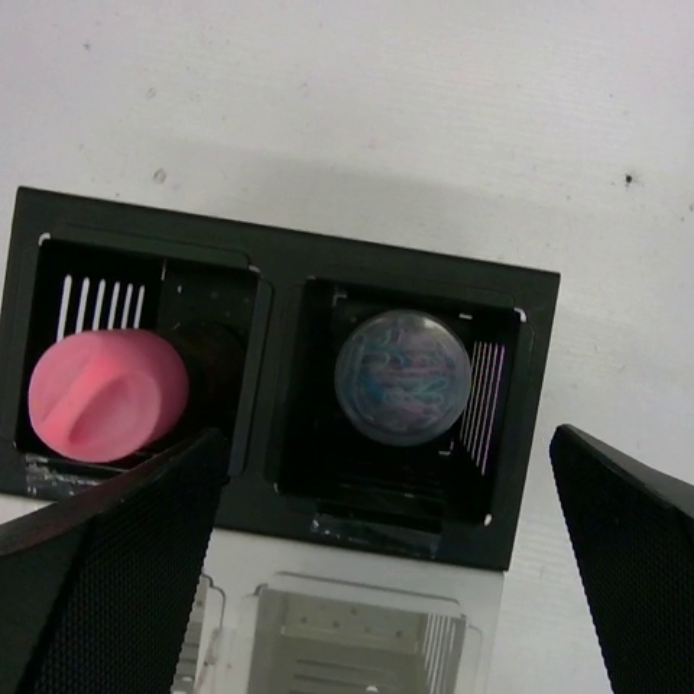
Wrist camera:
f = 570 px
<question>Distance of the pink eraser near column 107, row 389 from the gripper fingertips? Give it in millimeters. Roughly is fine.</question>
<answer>86 millimetres</answer>
